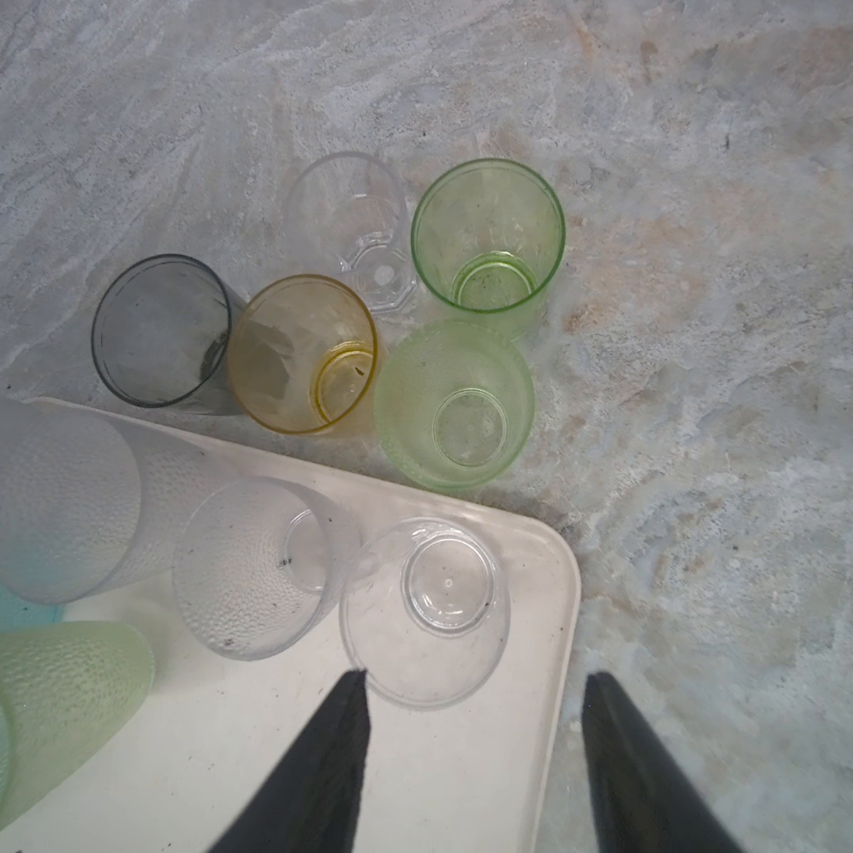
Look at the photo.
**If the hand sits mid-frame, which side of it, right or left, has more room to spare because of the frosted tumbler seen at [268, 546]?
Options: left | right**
right

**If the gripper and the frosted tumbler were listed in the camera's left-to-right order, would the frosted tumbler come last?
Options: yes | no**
no

